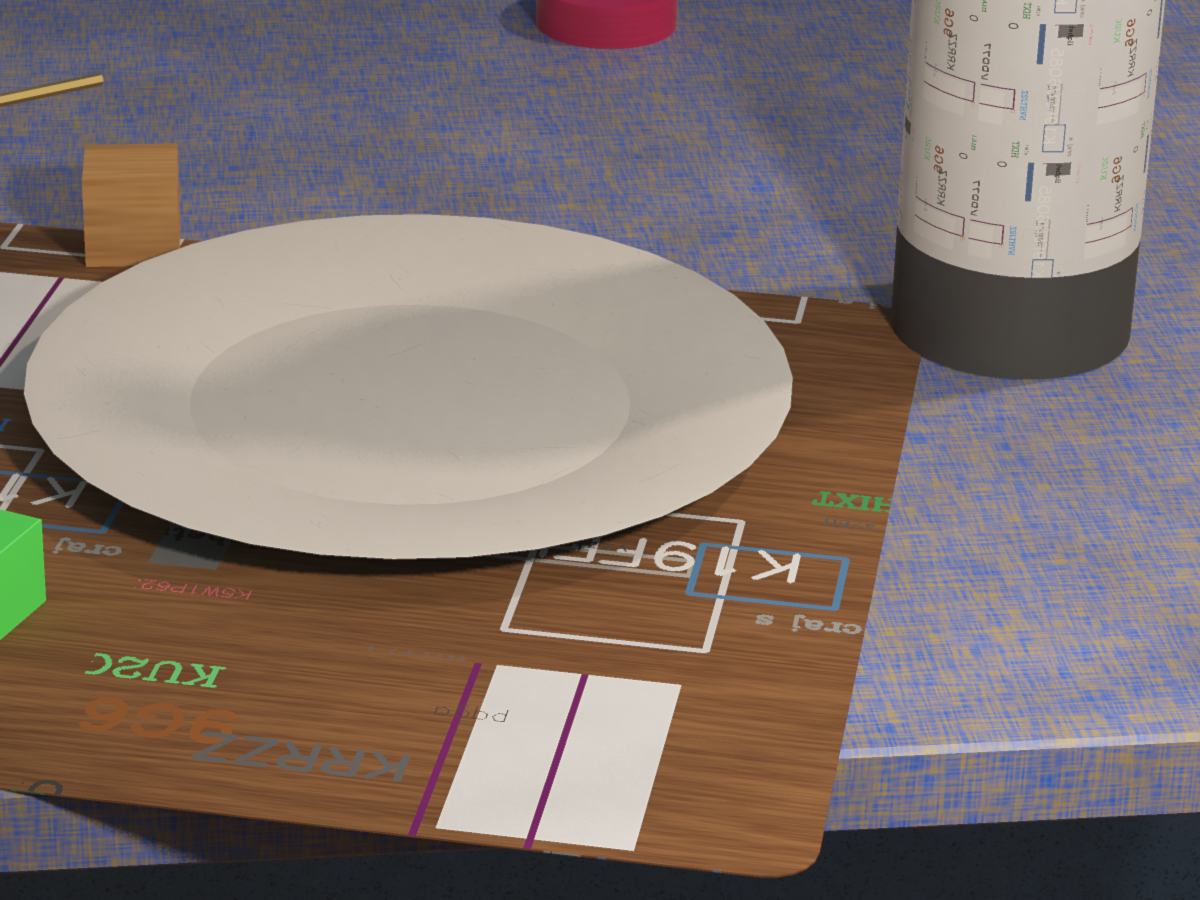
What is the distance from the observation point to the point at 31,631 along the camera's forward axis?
1.116 m

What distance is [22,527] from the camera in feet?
3.651

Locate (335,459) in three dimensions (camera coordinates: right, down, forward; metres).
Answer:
(-0.089, 0.003, 1.212)

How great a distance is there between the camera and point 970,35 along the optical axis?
123.6 cm

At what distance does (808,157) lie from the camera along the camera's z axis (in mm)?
1462

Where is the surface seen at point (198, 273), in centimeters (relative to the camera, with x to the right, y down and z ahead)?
(-14.7, -6.5, 131.9)

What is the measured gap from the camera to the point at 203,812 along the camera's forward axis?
3.378 feet

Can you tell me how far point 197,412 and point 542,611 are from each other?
0.173m

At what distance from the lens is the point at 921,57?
1260 millimetres

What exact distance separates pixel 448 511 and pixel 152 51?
44.4cm

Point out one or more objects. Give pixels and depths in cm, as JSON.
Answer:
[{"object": "block", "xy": [130, 203], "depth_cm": 134.2}]

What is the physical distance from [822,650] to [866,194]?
0.356 meters

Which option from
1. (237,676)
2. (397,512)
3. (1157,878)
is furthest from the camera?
(1157,878)

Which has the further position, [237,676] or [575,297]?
[575,297]

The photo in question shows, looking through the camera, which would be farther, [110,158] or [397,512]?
[110,158]

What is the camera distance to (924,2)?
1251 millimetres

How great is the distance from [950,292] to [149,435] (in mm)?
289

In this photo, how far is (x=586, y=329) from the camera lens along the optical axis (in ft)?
4.269
